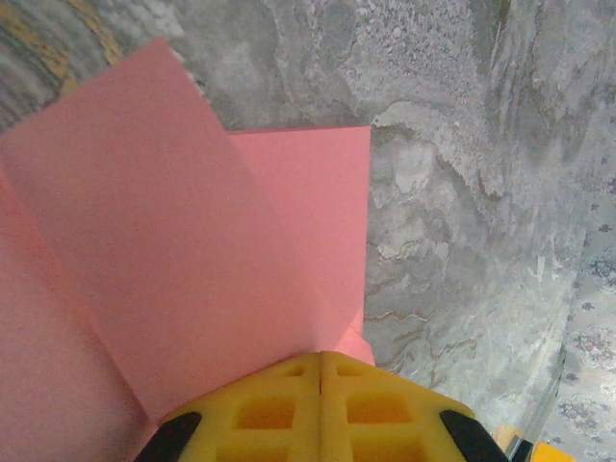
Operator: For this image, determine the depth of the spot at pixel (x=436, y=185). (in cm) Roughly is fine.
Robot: Approx. 13cm
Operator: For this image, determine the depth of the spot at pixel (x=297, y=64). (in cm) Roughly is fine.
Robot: Approx. 7cm
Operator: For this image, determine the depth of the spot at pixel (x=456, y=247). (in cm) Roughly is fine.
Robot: Approx. 15cm
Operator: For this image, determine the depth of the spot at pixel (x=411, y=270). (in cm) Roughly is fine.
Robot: Approx. 13cm
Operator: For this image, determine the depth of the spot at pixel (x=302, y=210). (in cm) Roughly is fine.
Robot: Approx. 8cm
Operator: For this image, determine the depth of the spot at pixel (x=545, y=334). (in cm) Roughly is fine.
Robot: Approx. 38cm
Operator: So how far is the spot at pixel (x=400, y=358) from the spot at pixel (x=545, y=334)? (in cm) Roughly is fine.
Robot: Approx. 32cm
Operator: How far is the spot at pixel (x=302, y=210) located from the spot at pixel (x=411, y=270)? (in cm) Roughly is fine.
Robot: Approx. 6cm
